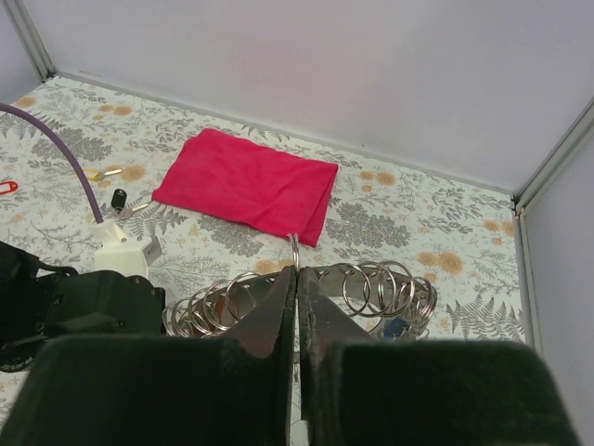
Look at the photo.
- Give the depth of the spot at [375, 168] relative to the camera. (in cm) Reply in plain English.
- Looking through the camera, the spot at [375, 168] is about 77.2 centimetres away.
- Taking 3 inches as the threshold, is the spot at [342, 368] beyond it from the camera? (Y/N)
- N
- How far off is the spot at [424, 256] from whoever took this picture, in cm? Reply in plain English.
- The z-distance from the camera to the spot at [424, 256] is 63.4 centimetres.
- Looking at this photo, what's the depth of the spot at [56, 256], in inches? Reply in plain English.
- The depth of the spot at [56, 256] is 22.3 inches.
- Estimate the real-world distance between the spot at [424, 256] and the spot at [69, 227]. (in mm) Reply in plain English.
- The estimated distance from the spot at [69, 227] to the spot at [424, 256] is 609 millimetres.
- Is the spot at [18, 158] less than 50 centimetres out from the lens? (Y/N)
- N
